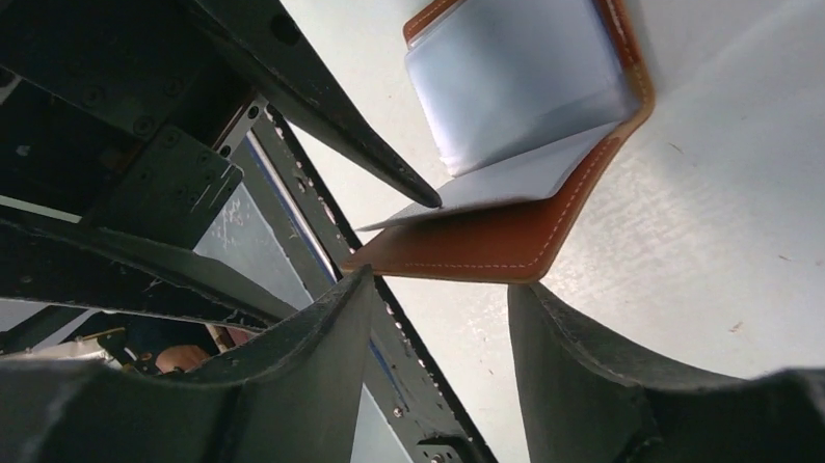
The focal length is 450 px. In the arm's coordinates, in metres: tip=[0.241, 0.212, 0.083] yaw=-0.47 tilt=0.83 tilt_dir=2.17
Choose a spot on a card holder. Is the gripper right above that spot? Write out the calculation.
Card holder: at (487, 240)
Where the gripper would land: (557, 202)
Gap right in the picture ≈ 0.017 m (as if seen from straight overhead; perspective puts the point's pixel left of the landing spot)
Gap up in the picture ≈ 0.021 m (as if seen from straight overhead; perspective puts the point's pixel below the landing spot)
Picture right, in the arm's axes = (cos(yaw), sin(yaw)) = (cos(-0.47), sin(-0.47)) = (0.892, -0.453)
Picture up, in the arm's axes = (-sin(yaw), cos(yaw)) = (0.453, 0.892)
Move = gap right × picture right + gap up × picture up = 0.017 × (0.892, -0.453) + 0.021 × (0.453, 0.892) = (0.025, 0.011) m
Target = tip + move = (0.241, 0.212) + (0.025, 0.011) = (0.266, 0.223) m
Length of the move = √(0.025² + 0.011²) = 0.027 m
Lined up (within 0.02 m)? 0.027 ≥ 0.02, so no
